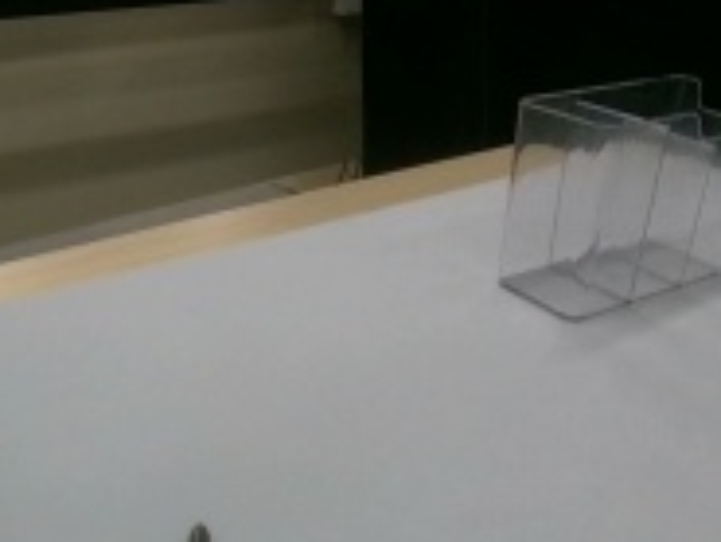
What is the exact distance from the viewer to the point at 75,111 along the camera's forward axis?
1539 mm

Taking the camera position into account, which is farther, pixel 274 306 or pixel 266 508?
pixel 274 306

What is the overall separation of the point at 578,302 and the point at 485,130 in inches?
41.22

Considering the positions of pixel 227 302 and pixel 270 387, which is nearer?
pixel 270 387

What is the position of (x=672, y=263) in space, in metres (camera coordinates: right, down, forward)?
(0.165, -0.003, 0.467)

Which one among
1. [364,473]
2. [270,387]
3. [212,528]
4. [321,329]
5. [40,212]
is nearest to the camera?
[212,528]

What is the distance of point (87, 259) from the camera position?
0.54 m

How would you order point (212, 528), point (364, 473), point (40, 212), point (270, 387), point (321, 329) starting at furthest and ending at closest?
point (40, 212) > point (321, 329) > point (270, 387) > point (364, 473) > point (212, 528)

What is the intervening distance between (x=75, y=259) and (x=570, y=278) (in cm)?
30.6

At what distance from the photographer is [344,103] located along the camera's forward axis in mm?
1938

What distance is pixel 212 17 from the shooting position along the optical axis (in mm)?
1658

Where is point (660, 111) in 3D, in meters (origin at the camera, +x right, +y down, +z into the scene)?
(0.165, -0.087, 0.492)

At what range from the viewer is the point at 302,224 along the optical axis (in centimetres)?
60.8

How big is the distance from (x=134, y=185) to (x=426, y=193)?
3.631 ft

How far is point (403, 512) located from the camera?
29.8 centimetres

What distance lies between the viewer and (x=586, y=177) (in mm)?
415

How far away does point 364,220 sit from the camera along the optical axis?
0.56 m

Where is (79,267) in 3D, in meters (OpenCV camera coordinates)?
(-0.178, -0.002, 0.525)

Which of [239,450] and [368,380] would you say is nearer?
[239,450]

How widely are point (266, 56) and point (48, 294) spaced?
4.577 feet

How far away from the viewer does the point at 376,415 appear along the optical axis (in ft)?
1.16

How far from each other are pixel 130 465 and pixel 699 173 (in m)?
0.32
